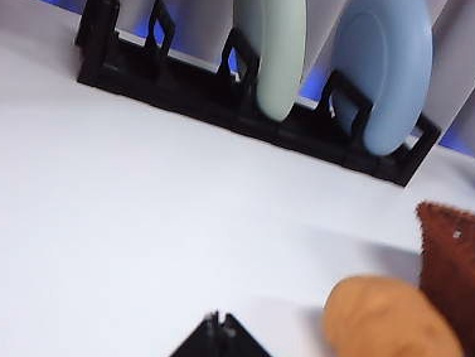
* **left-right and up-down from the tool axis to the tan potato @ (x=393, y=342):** Right: 90 mm, down: 94 mm.
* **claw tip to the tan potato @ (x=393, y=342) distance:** 192 mm.
